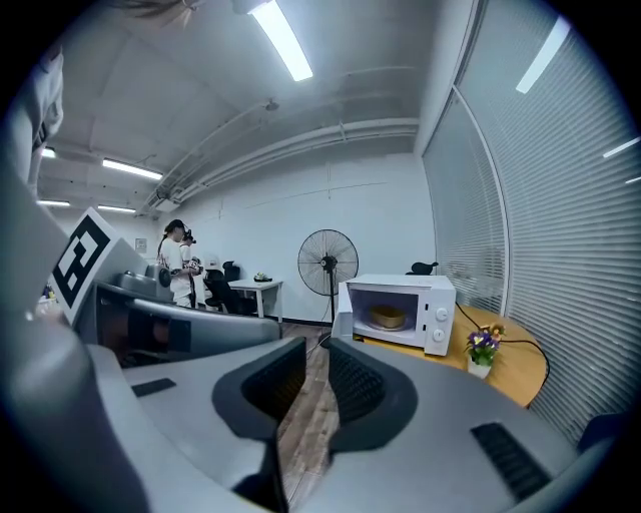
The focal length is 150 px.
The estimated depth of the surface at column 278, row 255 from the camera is 237.7 centimetres.
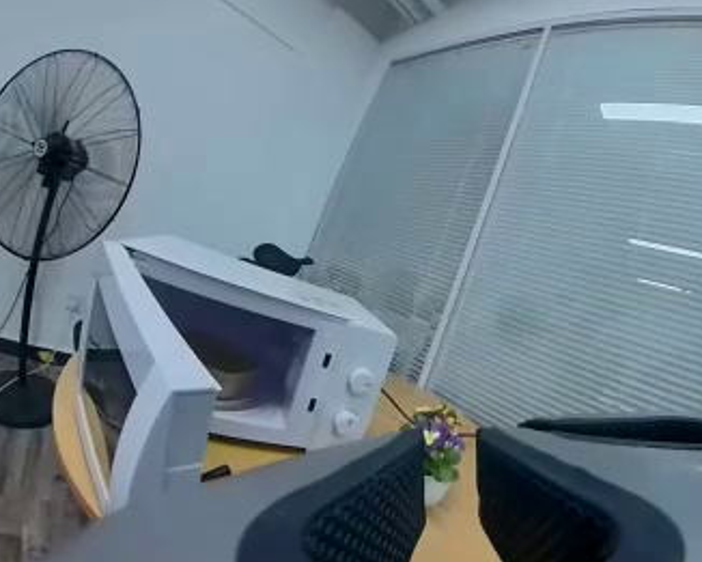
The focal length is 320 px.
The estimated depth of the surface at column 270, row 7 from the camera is 162.1 centimetres.
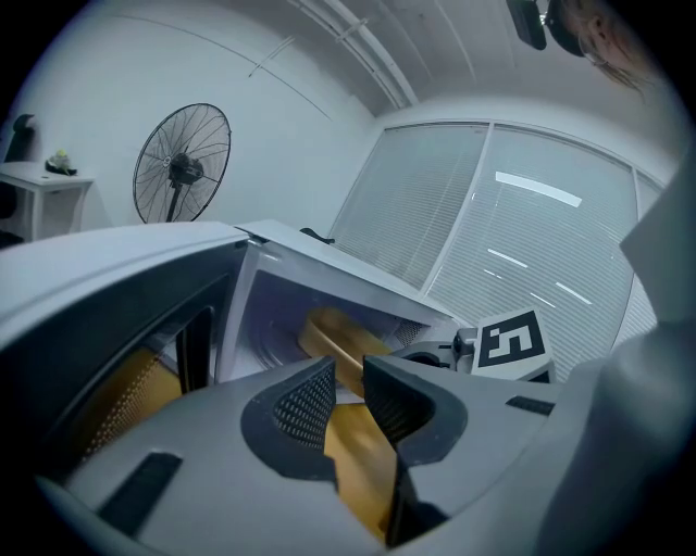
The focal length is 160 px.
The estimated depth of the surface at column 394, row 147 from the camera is 128.1 centimetres.
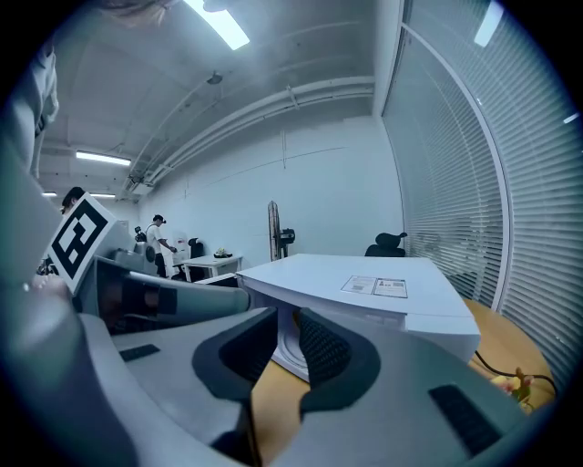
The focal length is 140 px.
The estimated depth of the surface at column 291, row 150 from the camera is 174.8 centimetres.
